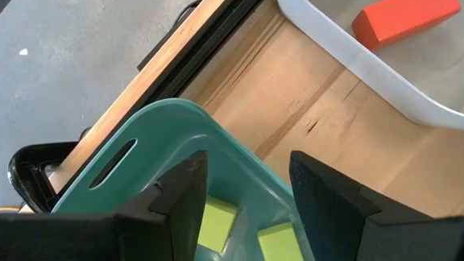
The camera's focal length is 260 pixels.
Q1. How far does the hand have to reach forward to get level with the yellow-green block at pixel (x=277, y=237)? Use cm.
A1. 6.3

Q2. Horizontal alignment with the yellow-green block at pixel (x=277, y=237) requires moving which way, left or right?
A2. right

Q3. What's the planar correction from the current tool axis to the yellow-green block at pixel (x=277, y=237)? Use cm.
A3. 2.7 right, 10.2 down

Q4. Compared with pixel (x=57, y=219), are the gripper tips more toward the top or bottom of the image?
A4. top

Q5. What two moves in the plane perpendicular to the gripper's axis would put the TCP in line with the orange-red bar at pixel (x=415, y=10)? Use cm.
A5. 12.3 right, 6.5 up

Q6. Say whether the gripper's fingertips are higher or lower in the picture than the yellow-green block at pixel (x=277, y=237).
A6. higher

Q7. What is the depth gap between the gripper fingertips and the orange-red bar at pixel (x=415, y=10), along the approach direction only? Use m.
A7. 0.105

